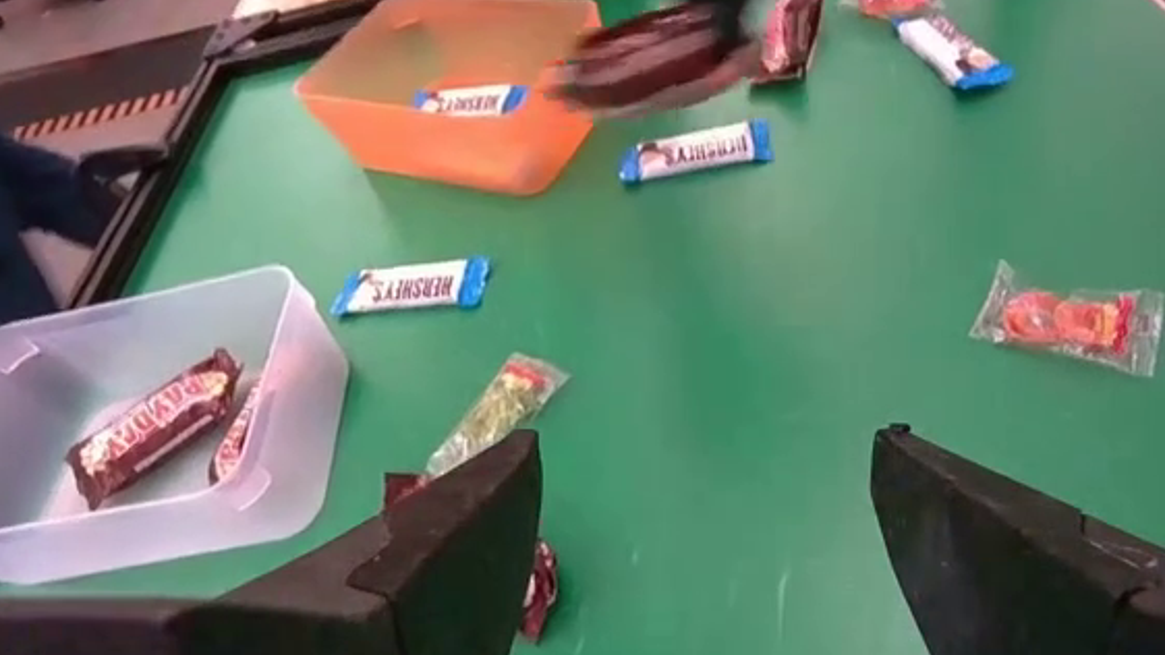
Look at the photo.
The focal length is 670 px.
breadth of the brown PayDay bar located at (125,448):
33 millimetres
